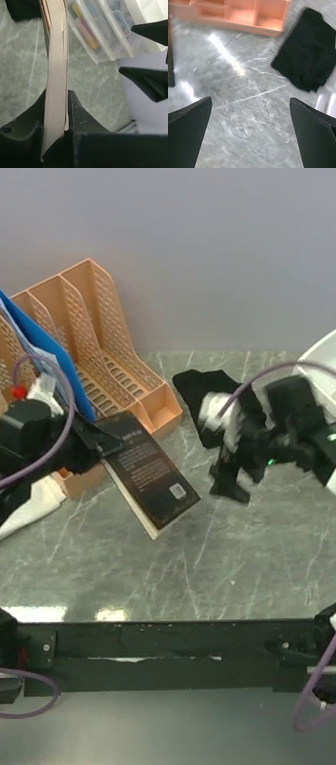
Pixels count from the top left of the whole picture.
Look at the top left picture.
The depth of the dark book @ (55, 37) is 9.9 centimeters.
Between the surface at (155, 56) and the surface at (130, 15), the one that lies farther from the camera is the surface at (155, 56).
The dark book @ (55, 37) lies at a distance from the surface at (81, 23) of about 53.7 centimeters.
Along the camera's viewing axis, the surface at (33, 6) is 48.3 centimeters out.
Between the surface at (81, 23) and the surface at (106, 113), the one more in the foreground is the surface at (81, 23).
